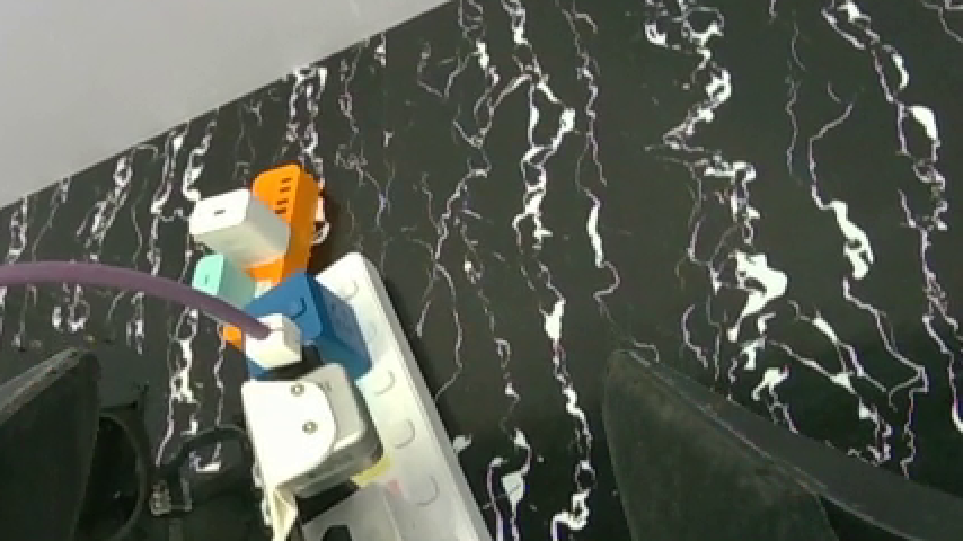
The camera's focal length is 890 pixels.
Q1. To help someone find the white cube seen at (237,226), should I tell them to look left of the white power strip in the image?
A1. yes

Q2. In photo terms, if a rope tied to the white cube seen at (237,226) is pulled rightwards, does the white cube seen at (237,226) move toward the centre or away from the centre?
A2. toward the centre

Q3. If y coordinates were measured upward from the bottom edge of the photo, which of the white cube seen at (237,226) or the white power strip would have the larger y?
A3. the white cube

